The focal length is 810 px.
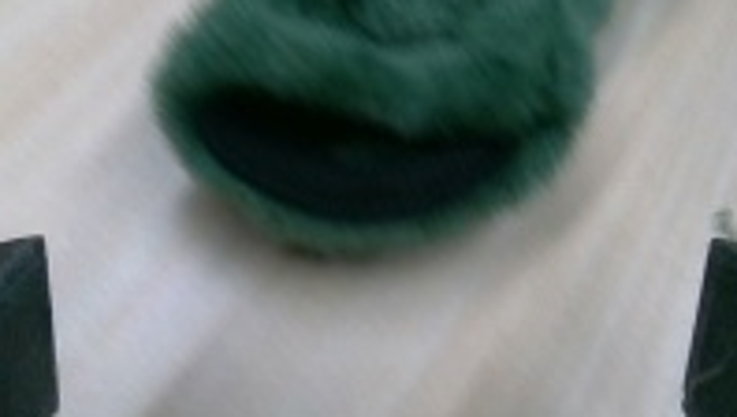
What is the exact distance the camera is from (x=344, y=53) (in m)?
0.12

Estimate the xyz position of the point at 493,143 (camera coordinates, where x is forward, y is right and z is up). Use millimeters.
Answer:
(124, 18, 10)

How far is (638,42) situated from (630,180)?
0.103 feet

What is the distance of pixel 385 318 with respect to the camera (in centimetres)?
13.0

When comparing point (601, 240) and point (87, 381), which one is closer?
point (87, 381)

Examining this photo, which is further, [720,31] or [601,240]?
[720,31]

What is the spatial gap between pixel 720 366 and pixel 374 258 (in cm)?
6.1

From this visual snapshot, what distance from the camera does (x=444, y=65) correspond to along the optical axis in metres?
0.12

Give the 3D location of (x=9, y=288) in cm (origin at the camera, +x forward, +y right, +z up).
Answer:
(7.7, -3.6, -0.8)

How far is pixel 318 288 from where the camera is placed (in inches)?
5.15

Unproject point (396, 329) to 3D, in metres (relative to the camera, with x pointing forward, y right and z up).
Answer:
(0.129, 0.004, -0.019)

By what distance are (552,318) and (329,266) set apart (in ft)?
0.12

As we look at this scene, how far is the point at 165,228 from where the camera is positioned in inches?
5.23

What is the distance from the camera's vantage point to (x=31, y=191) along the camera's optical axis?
5.25 inches

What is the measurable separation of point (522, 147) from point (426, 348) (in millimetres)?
35

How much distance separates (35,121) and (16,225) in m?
0.02

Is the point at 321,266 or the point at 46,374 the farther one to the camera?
the point at 321,266

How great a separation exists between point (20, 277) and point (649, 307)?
9.9 centimetres

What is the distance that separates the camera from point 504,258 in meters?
0.14

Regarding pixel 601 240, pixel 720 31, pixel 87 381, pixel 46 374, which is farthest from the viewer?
pixel 720 31

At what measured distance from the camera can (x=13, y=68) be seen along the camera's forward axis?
144 millimetres

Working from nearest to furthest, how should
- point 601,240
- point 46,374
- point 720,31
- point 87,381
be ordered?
point 46,374 < point 87,381 < point 601,240 < point 720,31

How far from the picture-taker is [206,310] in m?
0.13
